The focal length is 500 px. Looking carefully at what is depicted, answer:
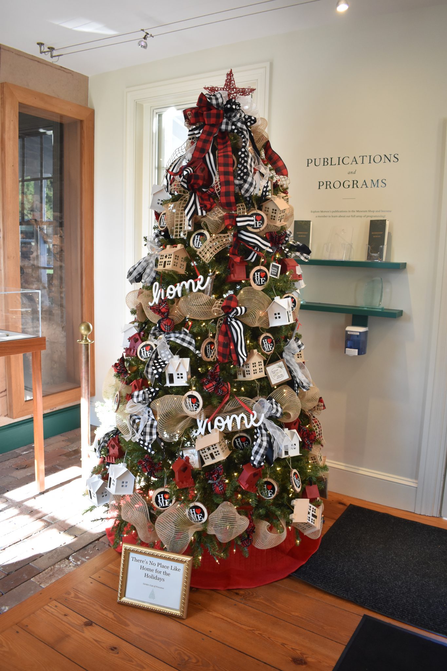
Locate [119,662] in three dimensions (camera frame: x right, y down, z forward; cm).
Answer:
(-34, 106, 162)

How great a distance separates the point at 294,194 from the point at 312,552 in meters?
1.85

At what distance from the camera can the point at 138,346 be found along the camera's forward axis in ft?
6.66

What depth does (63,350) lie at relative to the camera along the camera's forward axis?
12.0 feet

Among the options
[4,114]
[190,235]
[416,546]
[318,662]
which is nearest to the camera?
[318,662]

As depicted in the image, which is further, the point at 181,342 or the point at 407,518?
the point at 407,518

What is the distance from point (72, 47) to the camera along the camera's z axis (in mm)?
3037

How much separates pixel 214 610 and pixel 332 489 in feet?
3.92

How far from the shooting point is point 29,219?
3.33 m

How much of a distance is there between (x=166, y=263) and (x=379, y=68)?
1.56 metres

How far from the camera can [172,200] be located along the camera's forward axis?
2045 millimetres

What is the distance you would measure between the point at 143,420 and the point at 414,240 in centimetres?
159

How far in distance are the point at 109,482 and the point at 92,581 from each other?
0.41 metres

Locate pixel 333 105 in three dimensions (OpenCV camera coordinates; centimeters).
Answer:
(58, -121, 264)

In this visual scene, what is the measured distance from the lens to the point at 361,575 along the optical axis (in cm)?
210

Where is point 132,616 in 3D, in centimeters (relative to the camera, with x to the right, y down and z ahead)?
(-33, 103, 183)

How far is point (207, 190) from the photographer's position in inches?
75.7

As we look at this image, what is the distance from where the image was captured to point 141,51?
10.2ft

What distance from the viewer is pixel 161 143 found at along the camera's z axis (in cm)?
350

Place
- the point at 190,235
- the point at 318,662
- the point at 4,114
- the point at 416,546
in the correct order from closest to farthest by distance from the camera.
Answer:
the point at 318,662 → the point at 190,235 → the point at 416,546 → the point at 4,114

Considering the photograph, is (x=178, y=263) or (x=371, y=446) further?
(x=371, y=446)

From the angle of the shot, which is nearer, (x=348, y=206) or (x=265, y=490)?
(x=265, y=490)

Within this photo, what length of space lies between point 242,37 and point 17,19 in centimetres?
122
